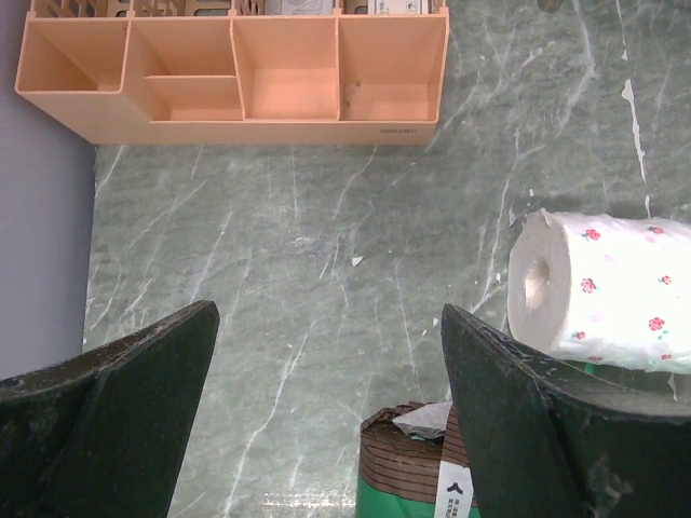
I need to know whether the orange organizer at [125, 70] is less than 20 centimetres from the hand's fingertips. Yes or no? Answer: no
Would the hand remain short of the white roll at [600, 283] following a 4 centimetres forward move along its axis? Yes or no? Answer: yes
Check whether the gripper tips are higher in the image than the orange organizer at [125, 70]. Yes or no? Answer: no
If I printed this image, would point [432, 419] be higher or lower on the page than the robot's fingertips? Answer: lower
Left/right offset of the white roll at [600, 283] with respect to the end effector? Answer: right 6.1 inches
